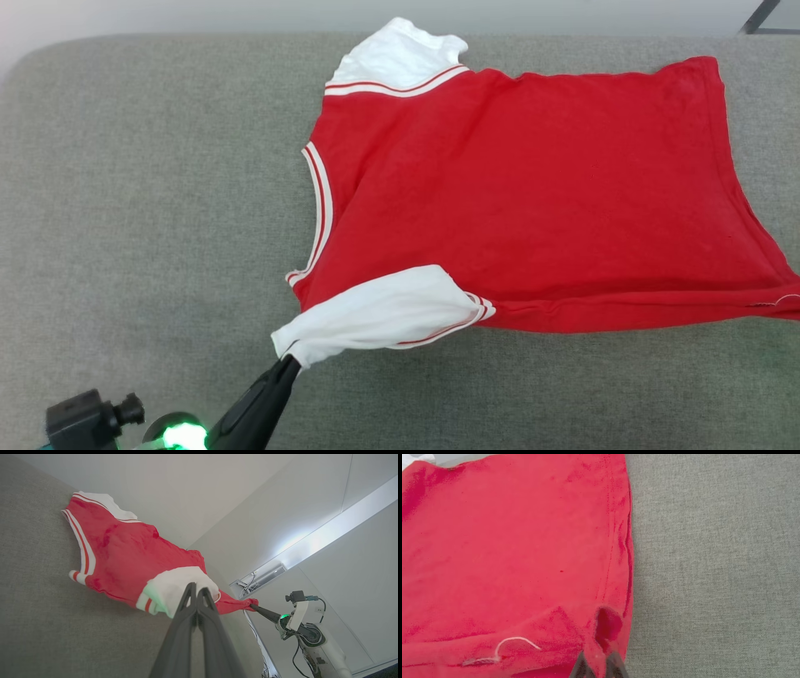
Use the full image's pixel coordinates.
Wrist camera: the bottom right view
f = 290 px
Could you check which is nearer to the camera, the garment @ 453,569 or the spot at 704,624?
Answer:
The spot at 704,624 sits closer.
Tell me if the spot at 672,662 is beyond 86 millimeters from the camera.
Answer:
Yes.
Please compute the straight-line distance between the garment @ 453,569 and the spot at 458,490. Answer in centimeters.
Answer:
That's roughly 10.7 centimeters.
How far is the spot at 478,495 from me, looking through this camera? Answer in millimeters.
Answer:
The camera is 301 millimeters from the spot at 478,495.
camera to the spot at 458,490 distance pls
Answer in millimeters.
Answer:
318 millimeters from the camera.
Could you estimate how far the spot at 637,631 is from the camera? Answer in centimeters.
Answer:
Looks like 19.6 centimeters.
